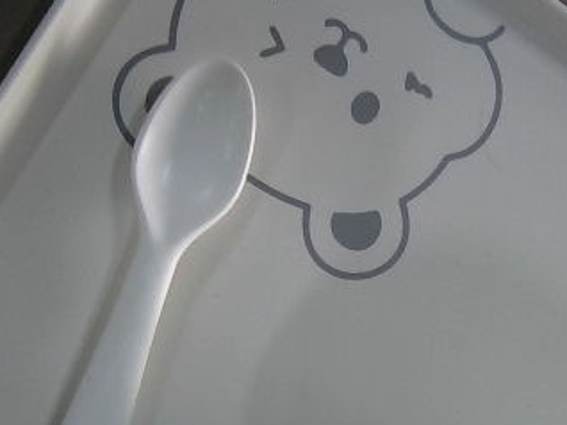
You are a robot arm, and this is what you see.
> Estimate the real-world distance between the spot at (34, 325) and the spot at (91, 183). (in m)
About 0.045 m.
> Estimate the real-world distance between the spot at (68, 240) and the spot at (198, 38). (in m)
About 0.073 m.
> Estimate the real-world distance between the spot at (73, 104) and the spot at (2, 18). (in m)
About 0.031 m.
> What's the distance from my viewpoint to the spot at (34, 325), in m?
About 0.248 m.
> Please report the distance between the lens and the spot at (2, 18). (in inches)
About 9.8 in.
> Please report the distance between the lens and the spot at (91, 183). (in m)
About 0.252 m.
